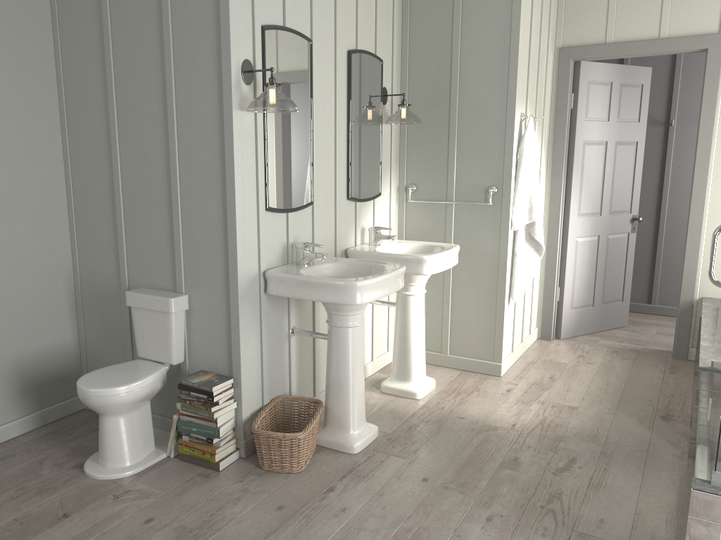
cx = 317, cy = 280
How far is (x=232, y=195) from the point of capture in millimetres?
2777

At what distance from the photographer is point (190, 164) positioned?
114 inches

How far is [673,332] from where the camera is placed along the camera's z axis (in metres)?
5.10

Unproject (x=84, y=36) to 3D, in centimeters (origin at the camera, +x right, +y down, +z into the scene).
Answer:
(-116, -122, 312)

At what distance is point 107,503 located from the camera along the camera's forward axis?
2.64 m

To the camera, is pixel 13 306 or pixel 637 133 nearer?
pixel 13 306

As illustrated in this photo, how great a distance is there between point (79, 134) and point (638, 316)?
4874 millimetres

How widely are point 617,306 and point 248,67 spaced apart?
387 centimetres

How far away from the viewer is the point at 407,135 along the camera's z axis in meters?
4.17

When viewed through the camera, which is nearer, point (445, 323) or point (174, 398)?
point (174, 398)

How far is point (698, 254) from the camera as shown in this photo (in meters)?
4.26

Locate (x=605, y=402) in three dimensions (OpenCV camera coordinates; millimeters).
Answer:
(1701, 726, 3674)

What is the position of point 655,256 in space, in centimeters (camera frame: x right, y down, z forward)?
(303, -20, 557)

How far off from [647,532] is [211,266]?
6.97 feet

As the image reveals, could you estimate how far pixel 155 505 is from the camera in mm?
2620

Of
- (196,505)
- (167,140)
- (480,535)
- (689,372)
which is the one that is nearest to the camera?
(480,535)

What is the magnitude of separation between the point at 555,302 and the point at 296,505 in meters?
3.07

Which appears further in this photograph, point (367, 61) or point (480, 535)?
point (367, 61)

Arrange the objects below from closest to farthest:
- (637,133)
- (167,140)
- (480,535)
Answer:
1. (480,535)
2. (167,140)
3. (637,133)

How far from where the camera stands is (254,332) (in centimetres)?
301

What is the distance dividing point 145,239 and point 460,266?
6.81 ft

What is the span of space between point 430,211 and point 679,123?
2.74 metres

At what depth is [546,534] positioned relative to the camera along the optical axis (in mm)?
2401
